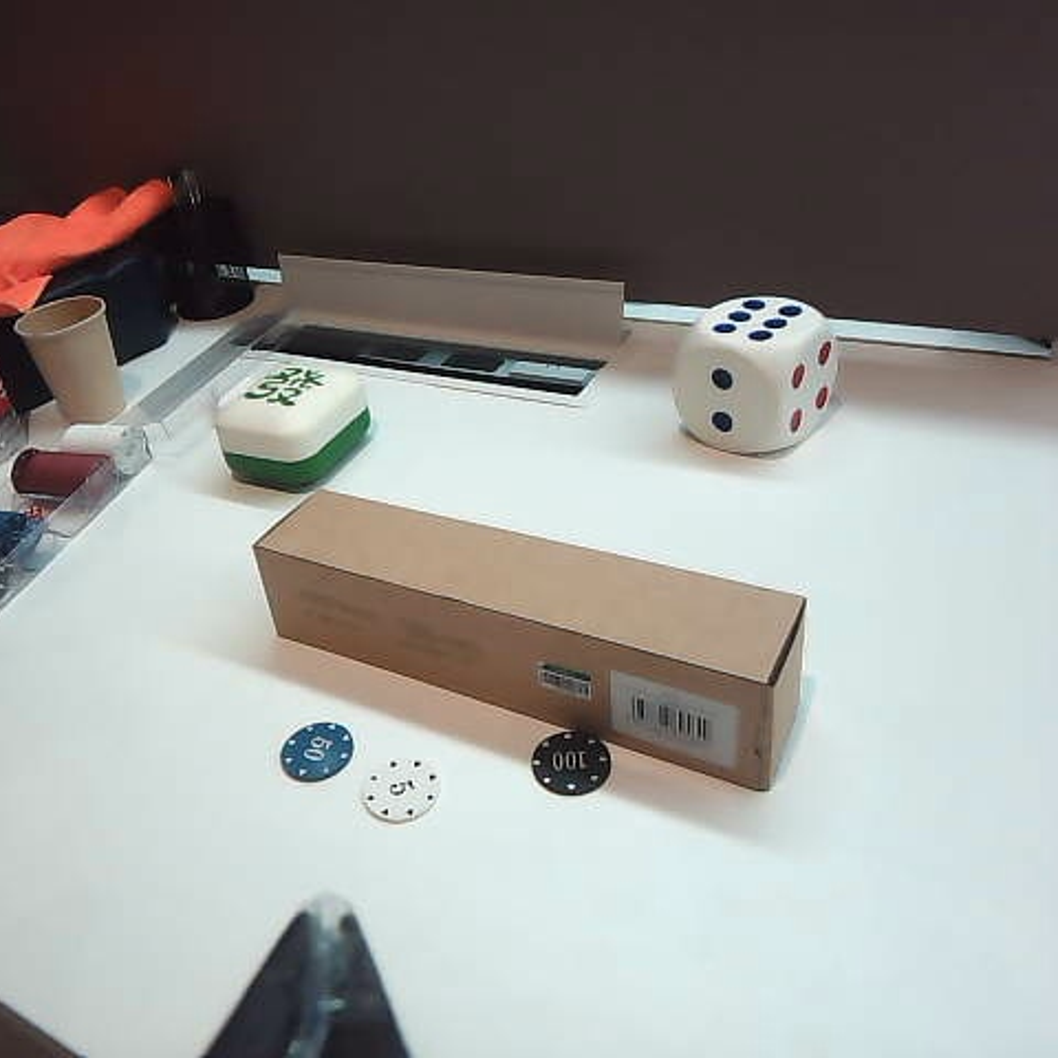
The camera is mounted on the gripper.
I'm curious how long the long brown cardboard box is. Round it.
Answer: 0.29 m
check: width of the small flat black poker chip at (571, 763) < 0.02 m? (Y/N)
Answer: N
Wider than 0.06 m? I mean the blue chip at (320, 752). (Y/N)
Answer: N
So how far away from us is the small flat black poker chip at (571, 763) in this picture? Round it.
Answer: 0.49 m
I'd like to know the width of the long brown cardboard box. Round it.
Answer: 0.09 m
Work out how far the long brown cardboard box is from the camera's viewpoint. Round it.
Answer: 0.48 m
